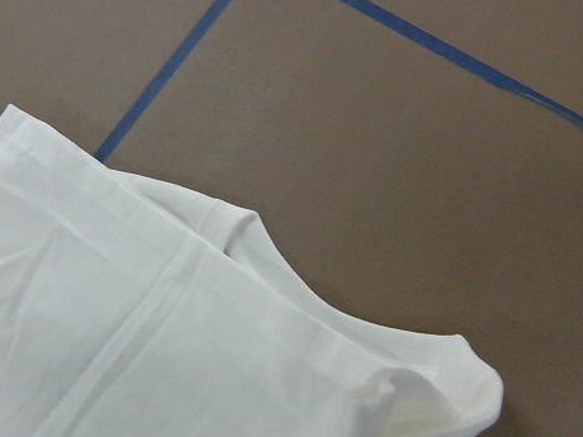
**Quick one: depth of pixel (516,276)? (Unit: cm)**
33.6 cm.

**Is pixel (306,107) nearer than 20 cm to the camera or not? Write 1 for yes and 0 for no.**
0

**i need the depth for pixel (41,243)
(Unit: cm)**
38.3 cm.

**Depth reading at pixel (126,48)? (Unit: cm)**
41.5 cm.

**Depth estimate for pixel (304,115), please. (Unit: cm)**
38.0 cm.

